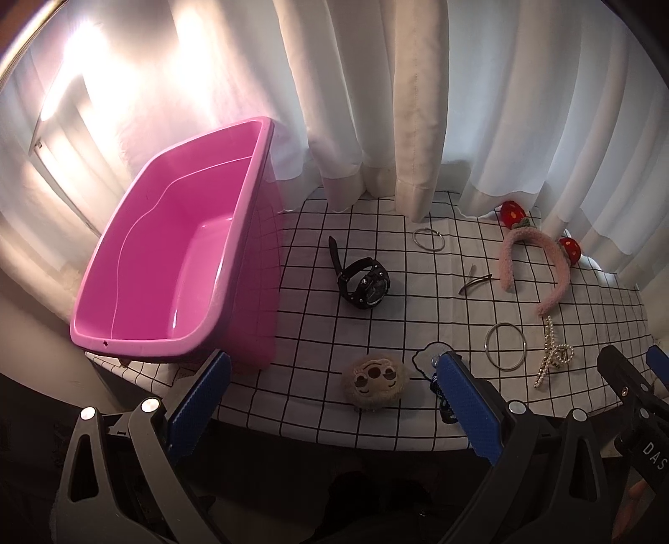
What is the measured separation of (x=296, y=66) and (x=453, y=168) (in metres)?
0.320

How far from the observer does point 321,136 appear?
1.114 feet

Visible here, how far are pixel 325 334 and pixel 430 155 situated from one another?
0.287 metres

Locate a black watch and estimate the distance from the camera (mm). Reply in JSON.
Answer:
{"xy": [363, 282], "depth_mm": 317}

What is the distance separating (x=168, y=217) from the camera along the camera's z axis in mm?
389

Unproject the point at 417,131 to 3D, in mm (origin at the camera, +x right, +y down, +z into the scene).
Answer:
(110, -196, 288)

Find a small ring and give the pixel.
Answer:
(428, 239)

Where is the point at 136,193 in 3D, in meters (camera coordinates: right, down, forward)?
(-0.320, -0.140, 0.309)

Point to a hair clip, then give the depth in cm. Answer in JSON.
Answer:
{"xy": [473, 282], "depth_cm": 35.0}

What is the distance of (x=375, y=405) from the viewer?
257 mm

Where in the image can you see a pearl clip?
[551,356]

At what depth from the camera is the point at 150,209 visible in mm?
343

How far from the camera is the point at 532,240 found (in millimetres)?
365

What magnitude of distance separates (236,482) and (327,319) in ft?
3.237

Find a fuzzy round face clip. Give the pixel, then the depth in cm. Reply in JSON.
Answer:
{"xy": [376, 378], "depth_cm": 26.6}

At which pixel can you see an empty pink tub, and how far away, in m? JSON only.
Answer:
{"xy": [175, 268], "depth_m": 0.405}

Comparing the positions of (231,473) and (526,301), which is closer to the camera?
(526,301)

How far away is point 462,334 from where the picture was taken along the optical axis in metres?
0.315

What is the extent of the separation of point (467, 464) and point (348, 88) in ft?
3.838

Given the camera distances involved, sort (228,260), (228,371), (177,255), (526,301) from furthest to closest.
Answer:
1. (177,255)
2. (526,301)
3. (228,260)
4. (228,371)

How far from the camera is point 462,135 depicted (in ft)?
1.113

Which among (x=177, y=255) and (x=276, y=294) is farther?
(x=177, y=255)

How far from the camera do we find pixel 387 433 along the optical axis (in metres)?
0.262
